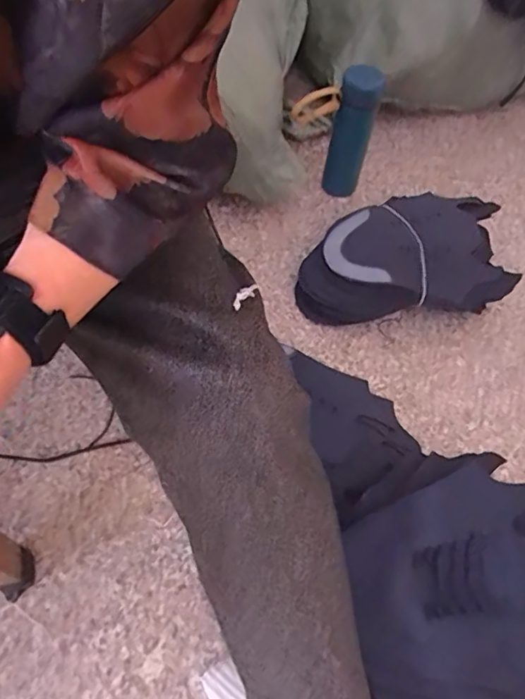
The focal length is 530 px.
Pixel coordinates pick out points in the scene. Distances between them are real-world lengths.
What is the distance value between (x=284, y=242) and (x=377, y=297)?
206mm

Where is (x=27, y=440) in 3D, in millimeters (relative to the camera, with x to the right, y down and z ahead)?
(-293, 113, 668)

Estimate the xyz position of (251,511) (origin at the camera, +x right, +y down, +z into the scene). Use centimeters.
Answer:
(-0.8, 11.2, 36.8)

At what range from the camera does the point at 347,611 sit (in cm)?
40.7

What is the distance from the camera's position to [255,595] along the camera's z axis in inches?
15.08

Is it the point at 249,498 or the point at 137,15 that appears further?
the point at 249,498

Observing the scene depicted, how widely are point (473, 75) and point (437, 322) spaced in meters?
0.480

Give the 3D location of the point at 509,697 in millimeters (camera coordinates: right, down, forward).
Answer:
(232, 329, 504)

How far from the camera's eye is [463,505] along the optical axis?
54.9cm

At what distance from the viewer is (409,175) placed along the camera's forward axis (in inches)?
37.85

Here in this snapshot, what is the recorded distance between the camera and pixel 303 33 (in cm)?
104.9

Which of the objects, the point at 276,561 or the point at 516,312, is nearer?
the point at 276,561

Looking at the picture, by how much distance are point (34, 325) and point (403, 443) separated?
517mm

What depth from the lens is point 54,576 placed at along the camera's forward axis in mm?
587

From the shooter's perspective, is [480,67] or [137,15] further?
[480,67]

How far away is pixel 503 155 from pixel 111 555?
3.118 feet

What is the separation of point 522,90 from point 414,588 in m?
1.048

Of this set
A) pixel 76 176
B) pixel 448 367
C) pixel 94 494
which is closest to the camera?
pixel 76 176

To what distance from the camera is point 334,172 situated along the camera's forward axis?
91.6 cm

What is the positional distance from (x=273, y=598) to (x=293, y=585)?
0.057 ft

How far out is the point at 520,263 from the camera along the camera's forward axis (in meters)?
0.846

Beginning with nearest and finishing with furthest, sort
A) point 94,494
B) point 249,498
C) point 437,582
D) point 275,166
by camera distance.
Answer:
1. point 249,498
2. point 437,582
3. point 94,494
4. point 275,166

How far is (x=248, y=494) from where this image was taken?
364 millimetres
